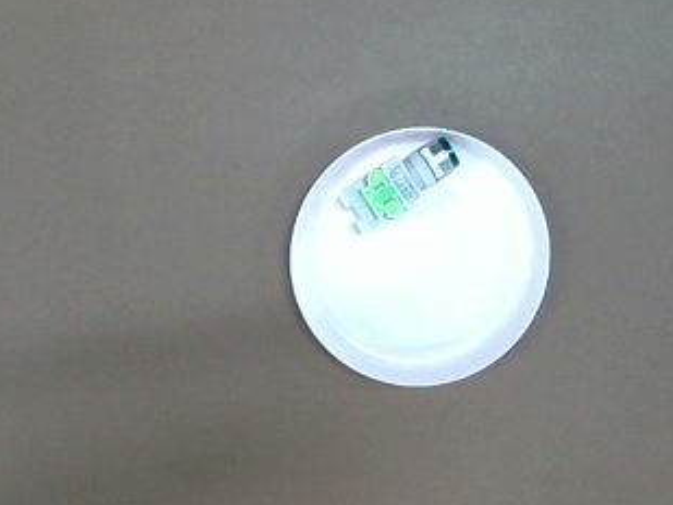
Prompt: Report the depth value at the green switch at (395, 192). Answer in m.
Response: Approximately 0.588 meters

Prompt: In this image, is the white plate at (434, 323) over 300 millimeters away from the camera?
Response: Yes

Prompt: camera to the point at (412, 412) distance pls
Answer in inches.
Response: Approximately 24.8 inches

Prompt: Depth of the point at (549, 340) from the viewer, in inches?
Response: Approximately 24.7 inches

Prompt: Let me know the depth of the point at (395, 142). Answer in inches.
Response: Approximately 23.7 inches

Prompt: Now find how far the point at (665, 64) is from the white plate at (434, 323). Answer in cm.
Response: Approximately 24.1 centimeters

